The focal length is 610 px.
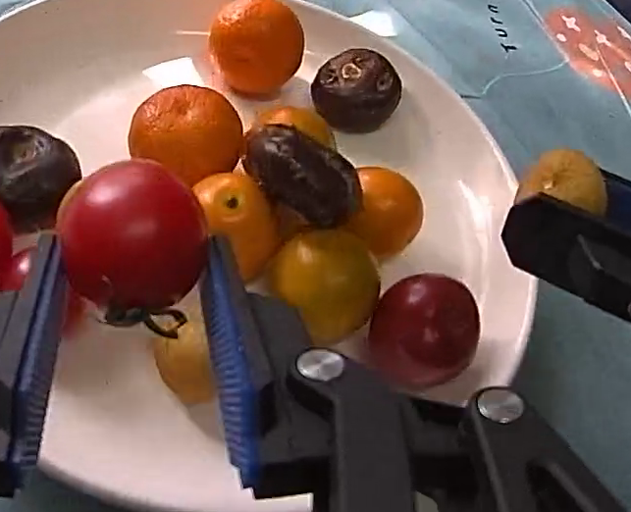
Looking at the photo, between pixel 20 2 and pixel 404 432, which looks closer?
pixel 404 432

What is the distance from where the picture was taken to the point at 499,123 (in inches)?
13.06

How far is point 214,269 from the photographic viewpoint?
11.6 centimetres

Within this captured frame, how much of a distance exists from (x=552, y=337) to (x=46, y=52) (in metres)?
0.27

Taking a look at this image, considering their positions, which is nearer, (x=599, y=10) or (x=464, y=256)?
(x=464, y=256)

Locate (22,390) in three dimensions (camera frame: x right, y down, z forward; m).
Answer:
(-0.039, 0.021, 0.077)

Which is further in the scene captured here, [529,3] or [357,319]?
[529,3]

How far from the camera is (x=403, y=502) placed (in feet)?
0.22

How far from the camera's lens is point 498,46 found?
379 millimetres

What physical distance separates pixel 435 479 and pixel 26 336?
0.06 m

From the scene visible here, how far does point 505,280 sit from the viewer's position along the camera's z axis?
0.24 meters

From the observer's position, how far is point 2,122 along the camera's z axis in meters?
0.22

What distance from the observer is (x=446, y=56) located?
14.03 inches

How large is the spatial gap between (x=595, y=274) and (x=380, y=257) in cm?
11.6

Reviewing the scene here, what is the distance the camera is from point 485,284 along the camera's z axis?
0.24 metres

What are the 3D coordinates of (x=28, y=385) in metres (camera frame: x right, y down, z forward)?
(-0.039, 0.020, 0.079)

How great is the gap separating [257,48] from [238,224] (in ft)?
0.34
